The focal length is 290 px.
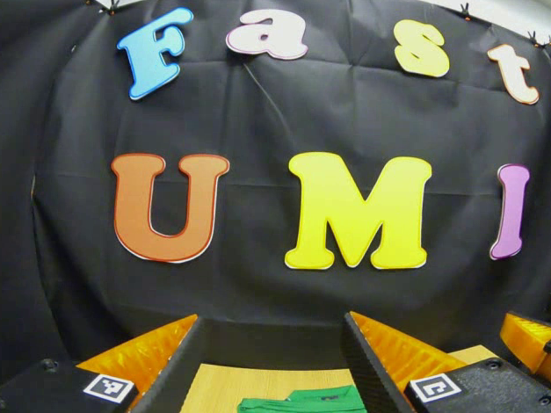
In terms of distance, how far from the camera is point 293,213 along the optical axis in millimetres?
601

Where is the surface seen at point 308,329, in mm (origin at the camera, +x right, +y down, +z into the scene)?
(77, 327, 595)

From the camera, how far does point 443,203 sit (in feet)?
1.985

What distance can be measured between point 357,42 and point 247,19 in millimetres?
312

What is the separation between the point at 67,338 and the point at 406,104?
1.207 meters

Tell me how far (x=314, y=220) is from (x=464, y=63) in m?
0.766

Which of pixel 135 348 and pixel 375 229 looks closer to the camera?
pixel 135 348

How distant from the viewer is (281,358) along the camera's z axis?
0.608m

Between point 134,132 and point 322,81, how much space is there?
1.580ft

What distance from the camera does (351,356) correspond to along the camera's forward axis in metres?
0.117

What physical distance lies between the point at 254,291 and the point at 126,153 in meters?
0.478

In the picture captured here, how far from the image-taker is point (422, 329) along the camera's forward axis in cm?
60.3

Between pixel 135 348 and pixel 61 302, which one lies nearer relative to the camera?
pixel 135 348

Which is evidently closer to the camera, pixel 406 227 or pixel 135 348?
pixel 135 348

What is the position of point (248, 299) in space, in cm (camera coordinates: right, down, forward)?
(-6.2, 23.6, 59.9)

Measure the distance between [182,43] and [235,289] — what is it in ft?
2.388

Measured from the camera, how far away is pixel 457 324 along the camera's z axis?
582 millimetres

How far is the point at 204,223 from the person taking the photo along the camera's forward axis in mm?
602

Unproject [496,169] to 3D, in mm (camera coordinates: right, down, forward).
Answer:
(610, -115, 593)

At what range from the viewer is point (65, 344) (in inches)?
22.02

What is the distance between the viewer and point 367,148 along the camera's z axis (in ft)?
1.995
